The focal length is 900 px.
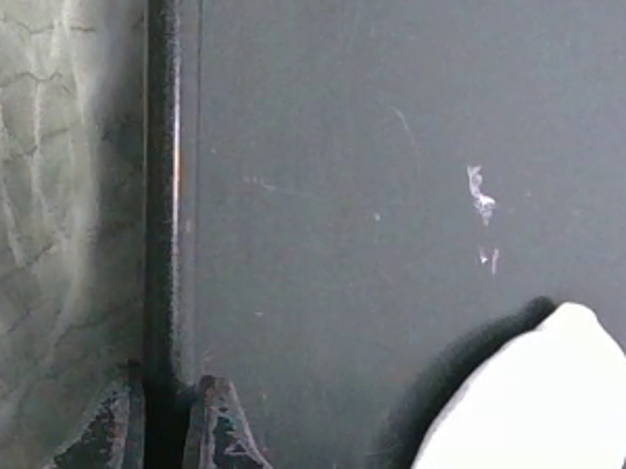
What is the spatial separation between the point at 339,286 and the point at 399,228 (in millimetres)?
19

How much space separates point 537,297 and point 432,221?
1.76 inches

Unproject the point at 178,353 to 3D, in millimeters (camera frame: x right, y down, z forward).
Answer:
(-21, 19, 140)

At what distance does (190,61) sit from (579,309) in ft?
0.426

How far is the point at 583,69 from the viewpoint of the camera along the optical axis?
0.725ft

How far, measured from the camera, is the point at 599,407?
0.239 metres

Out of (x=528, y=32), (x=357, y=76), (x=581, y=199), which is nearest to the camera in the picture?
(x=357, y=76)

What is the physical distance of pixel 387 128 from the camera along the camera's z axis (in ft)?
0.595

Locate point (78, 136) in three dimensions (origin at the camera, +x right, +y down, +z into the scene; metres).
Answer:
(-0.037, -0.015, 0.139)

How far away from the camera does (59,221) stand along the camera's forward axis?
0.139 metres

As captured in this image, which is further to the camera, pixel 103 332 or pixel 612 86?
pixel 612 86

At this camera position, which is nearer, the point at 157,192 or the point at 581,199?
the point at 157,192

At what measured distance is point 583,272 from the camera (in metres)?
0.235

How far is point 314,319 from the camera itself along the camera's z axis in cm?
17.6

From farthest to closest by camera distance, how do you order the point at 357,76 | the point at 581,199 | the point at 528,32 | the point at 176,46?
the point at 581,199, the point at 528,32, the point at 357,76, the point at 176,46

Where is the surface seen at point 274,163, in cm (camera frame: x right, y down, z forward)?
(-0.7, -1.3, 16.4)

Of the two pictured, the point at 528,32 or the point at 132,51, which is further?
the point at 528,32

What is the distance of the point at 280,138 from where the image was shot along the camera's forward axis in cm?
16.4

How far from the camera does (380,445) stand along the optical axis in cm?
19.5

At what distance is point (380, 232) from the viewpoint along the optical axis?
185mm

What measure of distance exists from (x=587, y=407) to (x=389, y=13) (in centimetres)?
11.8

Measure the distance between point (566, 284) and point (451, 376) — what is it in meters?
0.044

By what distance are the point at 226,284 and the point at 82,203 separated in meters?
0.032
